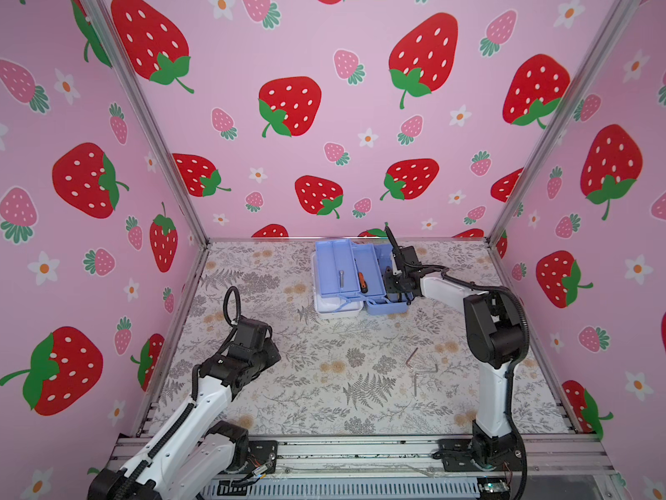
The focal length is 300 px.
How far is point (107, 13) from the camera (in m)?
0.704
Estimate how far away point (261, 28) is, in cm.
74.4
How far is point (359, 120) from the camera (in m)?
0.921
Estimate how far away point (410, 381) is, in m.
0.878
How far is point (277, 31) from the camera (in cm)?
74.9
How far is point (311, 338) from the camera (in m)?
0.969
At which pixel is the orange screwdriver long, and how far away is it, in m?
(362, 280), 1.000 m
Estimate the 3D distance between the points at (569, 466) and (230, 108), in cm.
130.3
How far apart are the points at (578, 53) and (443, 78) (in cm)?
34.0
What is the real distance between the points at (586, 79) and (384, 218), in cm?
68.6
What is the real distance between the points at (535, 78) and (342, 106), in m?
0.521
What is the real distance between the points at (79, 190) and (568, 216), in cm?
125.1
